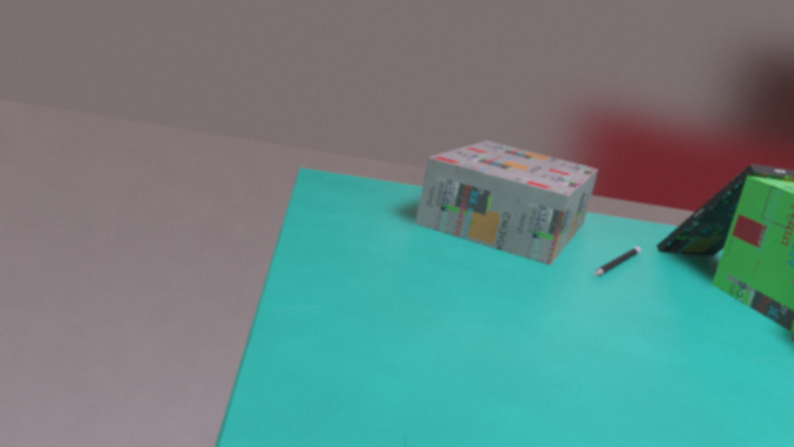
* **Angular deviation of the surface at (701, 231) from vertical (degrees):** 38
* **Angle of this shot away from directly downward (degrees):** 73
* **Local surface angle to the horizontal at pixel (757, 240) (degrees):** 90
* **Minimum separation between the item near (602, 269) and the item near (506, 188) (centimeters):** 3.5
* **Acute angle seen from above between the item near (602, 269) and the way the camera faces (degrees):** 35
